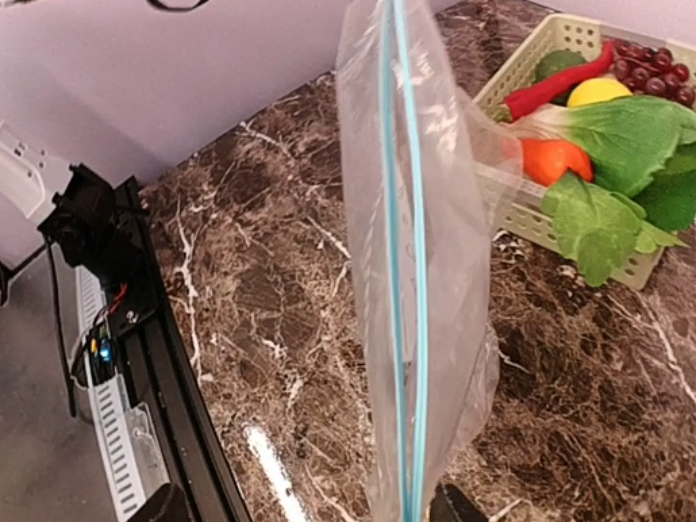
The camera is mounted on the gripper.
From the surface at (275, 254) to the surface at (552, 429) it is 12.4 inches.
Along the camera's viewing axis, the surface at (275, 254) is 18.9 inches out.
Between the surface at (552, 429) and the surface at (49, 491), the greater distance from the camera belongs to the surface at (49, 491).
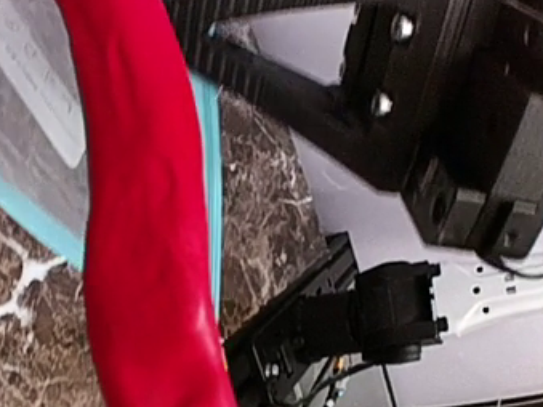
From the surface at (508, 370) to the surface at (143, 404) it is 27.8 inches.
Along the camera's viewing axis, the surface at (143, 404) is 3.2 inches out.
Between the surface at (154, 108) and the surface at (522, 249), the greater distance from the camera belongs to the surface at (522, 249).
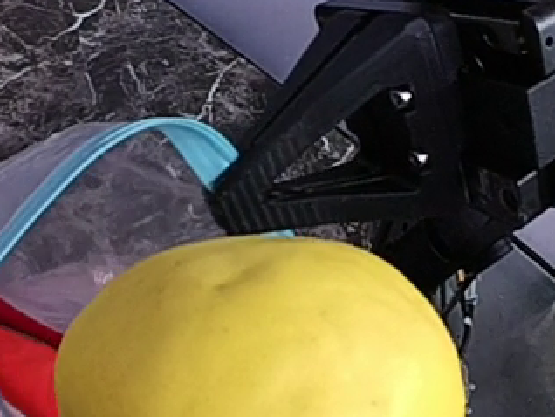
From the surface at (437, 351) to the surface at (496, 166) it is 3.7 inches.
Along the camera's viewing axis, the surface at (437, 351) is 3.8 inches out.
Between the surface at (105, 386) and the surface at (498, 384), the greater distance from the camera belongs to the surface at (498, 384).
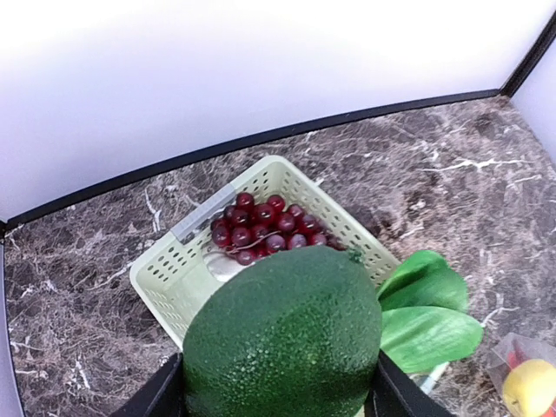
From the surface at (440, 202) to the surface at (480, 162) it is 5.8 inches.
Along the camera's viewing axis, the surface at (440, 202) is 16.0 inches out.
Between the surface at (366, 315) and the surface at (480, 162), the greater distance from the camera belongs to the surface at (480, 162).
